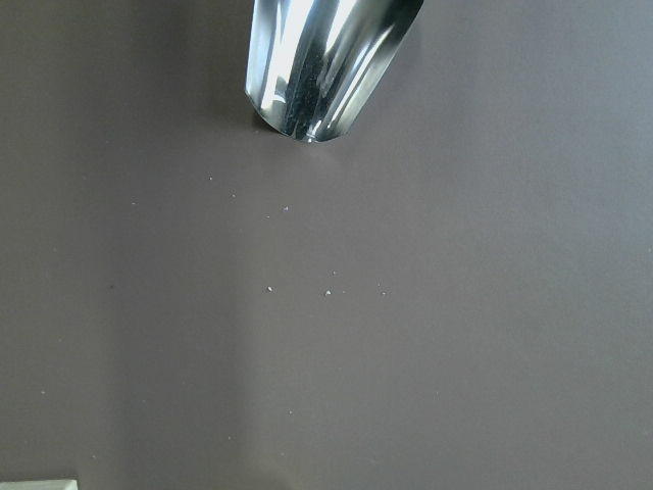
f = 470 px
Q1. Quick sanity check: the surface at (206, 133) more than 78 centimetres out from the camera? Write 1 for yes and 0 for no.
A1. 0

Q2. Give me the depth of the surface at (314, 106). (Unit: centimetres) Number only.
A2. 29.6

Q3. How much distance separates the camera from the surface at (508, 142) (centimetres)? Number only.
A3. 31.5

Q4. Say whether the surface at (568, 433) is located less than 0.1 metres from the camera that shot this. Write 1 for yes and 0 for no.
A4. 0

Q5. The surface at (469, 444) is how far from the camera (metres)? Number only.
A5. 0.332

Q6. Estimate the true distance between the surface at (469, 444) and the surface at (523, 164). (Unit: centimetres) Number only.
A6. 19.7

